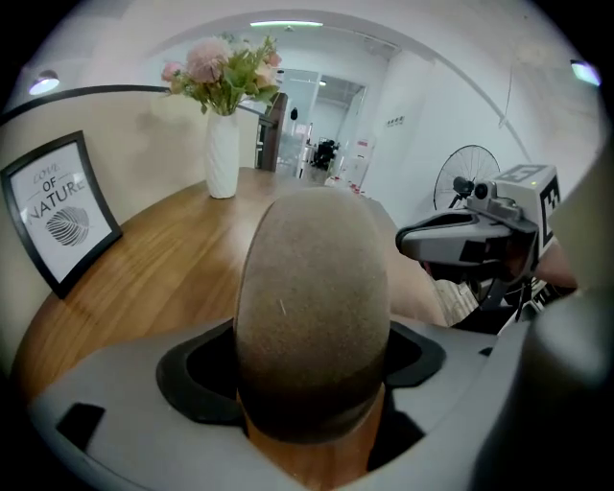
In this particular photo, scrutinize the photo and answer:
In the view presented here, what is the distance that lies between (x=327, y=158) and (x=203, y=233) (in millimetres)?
4392

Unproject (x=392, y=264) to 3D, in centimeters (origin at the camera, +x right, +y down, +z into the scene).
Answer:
(15.5, 3.6, 24.1)

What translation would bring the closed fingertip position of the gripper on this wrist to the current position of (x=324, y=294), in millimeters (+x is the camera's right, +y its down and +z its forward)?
(-1, -32, -51)

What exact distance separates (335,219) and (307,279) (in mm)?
33

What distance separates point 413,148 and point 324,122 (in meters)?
3.28

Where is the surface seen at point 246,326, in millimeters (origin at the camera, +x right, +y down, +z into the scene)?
(-30, 40, 63)

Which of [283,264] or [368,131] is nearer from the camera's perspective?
[283,264]

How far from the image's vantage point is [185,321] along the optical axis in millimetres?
102

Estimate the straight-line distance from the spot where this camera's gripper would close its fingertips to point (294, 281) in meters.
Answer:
0.06

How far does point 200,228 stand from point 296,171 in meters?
3.28

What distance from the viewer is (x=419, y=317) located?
15.7 cm

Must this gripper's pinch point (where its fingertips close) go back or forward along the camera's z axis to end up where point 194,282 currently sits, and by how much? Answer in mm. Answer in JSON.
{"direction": "forward", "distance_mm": 26}

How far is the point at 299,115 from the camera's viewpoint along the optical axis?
231.2 centimetres

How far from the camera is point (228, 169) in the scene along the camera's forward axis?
0.26 m

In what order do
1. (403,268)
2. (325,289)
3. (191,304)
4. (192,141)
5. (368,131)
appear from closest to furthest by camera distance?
1. (325,289)
2. (191,304)
3. (403,268)
4. (192,141)
5. (368,131)

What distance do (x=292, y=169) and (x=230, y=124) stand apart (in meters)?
3.17

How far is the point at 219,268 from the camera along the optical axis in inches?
6.25

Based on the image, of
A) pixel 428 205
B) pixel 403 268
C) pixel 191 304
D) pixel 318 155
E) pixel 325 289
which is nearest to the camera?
pixel 325 289

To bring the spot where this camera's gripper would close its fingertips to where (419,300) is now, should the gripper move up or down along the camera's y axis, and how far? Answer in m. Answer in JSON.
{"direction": "down", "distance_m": 0.033}

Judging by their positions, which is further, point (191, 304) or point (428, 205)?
point (428, 205)

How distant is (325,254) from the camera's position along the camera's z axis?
0.211ft

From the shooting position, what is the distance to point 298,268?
0.06 m

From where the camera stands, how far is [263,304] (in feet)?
0.20

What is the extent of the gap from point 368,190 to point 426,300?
1924 millimetres

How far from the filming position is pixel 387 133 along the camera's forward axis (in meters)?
1.48

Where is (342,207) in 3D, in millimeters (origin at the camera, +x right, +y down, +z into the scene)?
(19, -20, 76)

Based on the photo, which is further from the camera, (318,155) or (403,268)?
(318,155)
